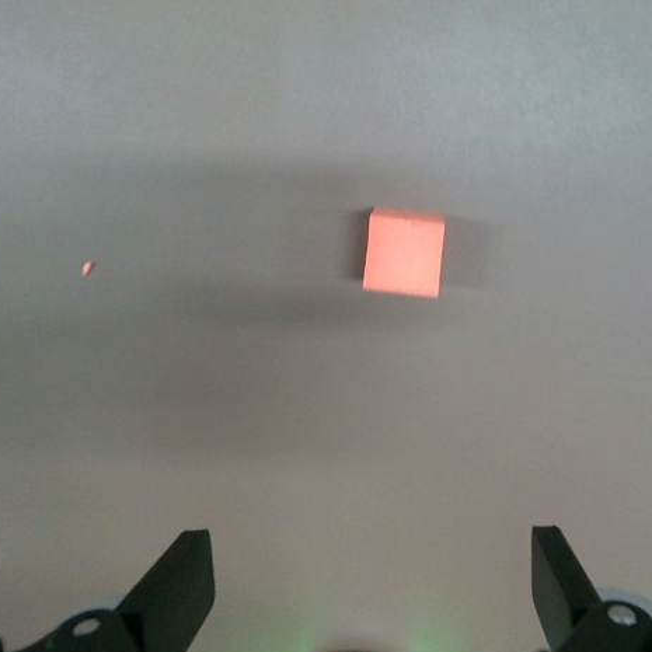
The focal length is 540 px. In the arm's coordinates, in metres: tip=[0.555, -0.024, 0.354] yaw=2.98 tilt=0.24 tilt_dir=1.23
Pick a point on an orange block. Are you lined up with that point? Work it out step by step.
Orange block: pixel (403, 254)
Spot straight below the gripper: (407, 284)
Error right in the picture ≈ -0.003 m
Error up in the picture ≈ 0.024 m
Picture right, in the arm's axes = (cos(yaw), sin(yaw)) = (cos(2.98), sin(2.98)) = (-0.987, 0.161)
Picture up, in the arm's axes = (-sin(yaw), cos(yaw)) = (-0.161, -0.987)
Move = error right × picture right + error up × picture up = -0.003 × (-0.987, 0.161) + 0.024 × (-0.161, -0.987) = (-0.001, -0.024) m
Target = tip + move = (0.555, -0.024) + (-0.001, -0.024) = (0.554, -0.048) m
Distance to move = √((-0.001)² + (-0.024)²) = 0.024 m
Lined up (within 0.02 m)? 0.024 ≥ 0.02, so no
